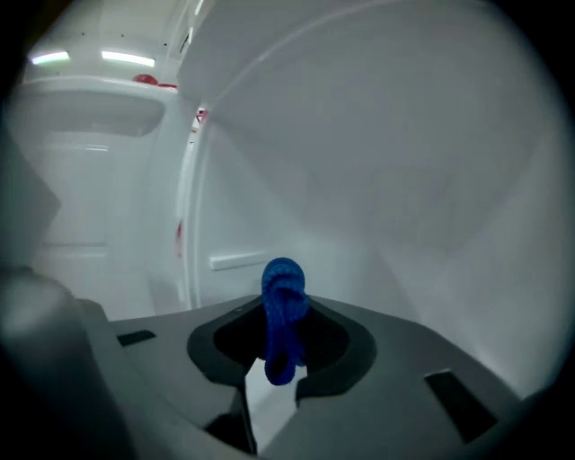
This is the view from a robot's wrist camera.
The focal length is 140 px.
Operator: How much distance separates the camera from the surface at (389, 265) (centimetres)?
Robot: The camera is 14.5 cm from the surface at (389, 265).
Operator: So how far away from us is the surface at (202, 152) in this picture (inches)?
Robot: Looks like 4.1 in.
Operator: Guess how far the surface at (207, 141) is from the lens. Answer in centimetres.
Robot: I'd estimate 10.5 cm.
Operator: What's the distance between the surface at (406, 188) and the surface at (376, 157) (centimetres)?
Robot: Close to 5.3 cm.
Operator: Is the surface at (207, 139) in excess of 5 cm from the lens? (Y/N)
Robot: Y.
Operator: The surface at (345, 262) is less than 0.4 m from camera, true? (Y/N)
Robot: Y.
